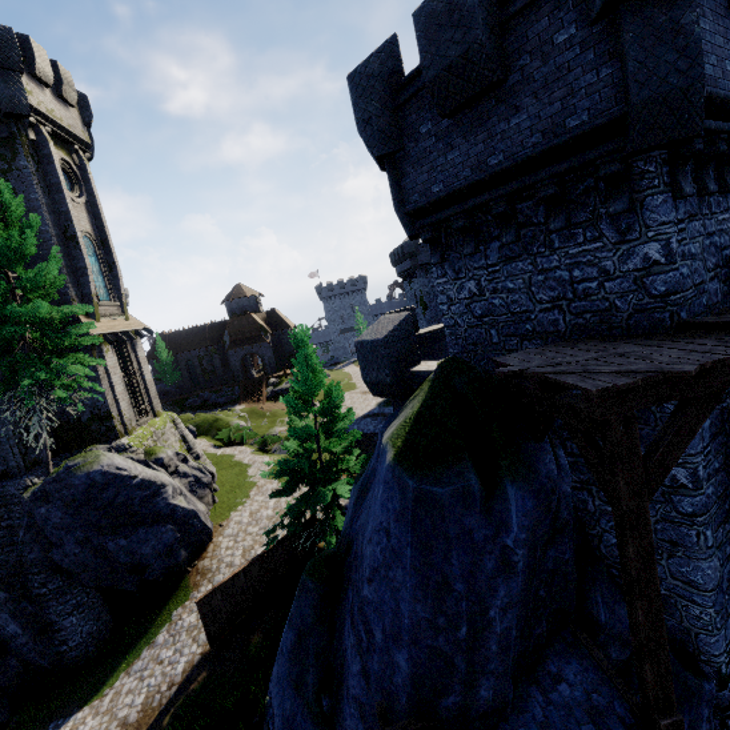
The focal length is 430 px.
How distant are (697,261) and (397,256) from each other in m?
44.4

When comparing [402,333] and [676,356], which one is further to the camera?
[402,333]

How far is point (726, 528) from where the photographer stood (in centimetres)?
755

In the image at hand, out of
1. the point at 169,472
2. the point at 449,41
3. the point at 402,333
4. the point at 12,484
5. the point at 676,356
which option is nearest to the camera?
the point at 676,356

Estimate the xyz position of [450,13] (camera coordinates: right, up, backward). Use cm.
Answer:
(142, 579, -695)

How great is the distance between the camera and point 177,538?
19.6 meters

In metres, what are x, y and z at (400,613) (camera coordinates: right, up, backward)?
(0.60, -4.21, -7.29)

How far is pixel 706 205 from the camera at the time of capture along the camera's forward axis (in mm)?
7084

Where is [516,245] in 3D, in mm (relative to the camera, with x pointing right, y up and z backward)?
(2945, 2329, -8265)

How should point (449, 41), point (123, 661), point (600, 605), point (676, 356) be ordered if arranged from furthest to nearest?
point (123, 661), point (600, 605), point (449, 41), point (676, 356)

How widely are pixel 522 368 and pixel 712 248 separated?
4186mm

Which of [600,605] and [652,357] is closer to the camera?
[652,357]

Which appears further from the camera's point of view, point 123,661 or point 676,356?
point 123,661

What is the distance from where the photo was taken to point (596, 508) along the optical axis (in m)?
8.41

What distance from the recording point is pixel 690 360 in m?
5.01

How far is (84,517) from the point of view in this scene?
17526 millimetres

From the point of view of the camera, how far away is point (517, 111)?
703cm

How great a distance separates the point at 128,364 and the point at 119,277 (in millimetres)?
5270

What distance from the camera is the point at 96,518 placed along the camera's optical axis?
1775 cm

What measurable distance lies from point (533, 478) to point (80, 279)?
79.8 ft

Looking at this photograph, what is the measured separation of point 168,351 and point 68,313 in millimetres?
49571

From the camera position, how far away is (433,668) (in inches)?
266

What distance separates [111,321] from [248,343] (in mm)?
36001
